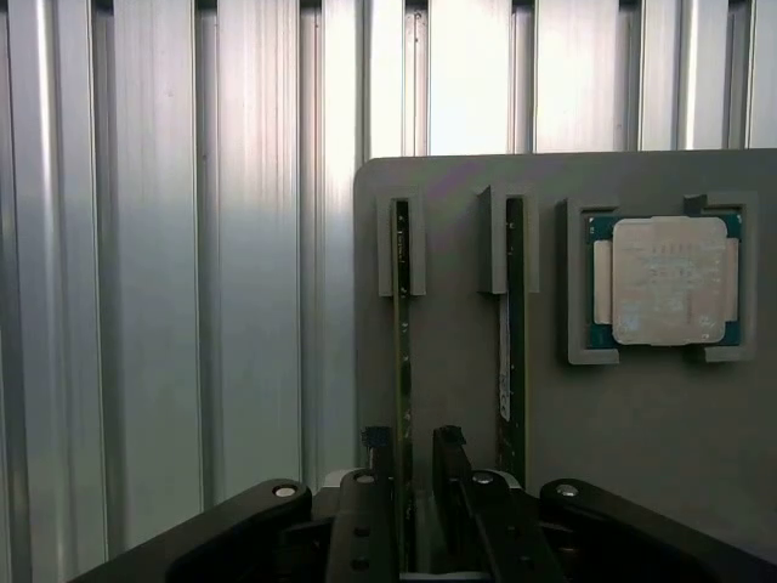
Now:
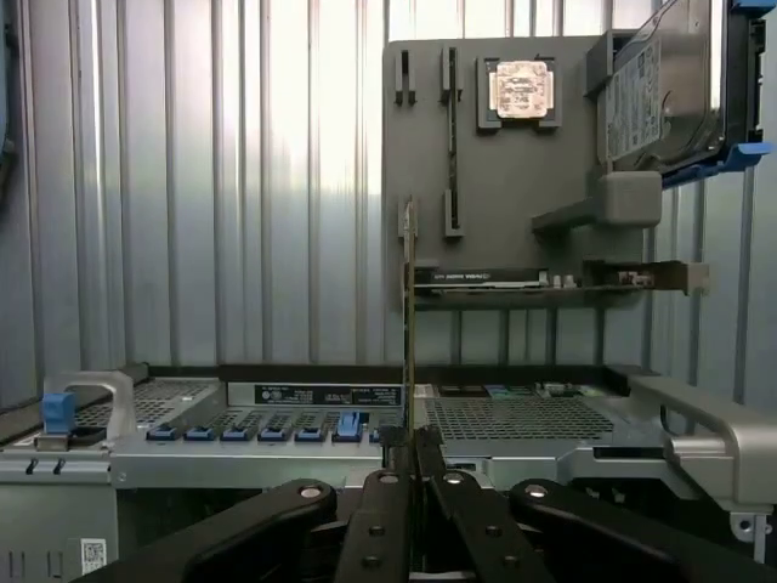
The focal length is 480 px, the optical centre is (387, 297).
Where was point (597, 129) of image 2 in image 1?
out of view
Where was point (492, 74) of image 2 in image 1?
[600, 245]
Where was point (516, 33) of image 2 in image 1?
[645, 140]
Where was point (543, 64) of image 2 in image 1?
[717, 224]
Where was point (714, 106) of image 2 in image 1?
out of view
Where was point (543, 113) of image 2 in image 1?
[715, 334]
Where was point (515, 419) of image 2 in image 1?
out of view
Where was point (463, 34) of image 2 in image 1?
[530, 143]
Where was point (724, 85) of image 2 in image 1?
out of view
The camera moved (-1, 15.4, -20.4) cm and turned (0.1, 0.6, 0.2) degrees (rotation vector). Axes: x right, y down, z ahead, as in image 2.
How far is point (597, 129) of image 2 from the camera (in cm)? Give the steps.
Match in image 1: out of view, so can't triangulate
Depth: about 37.7 cm
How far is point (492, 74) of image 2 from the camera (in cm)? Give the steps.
Match in image 1: (600, 245)
Lens distortion: small
With the camera's turn undone = (600, 245) rotated by (-0.1, -0.6, -0.2) degrees = (594, 245)
Parallax in y = 245 - 74 = 171 px
Pixels from centre = 245 - 297 = -52 px
Depth = (focal length * move down - pixels from centre * move ahead) / parallax = (480 * 15.4 - (-52) * (-20.4)) / 171 = (7392 - 1060.8) / 171 = 6331.2 / 171 = 37.0 cm
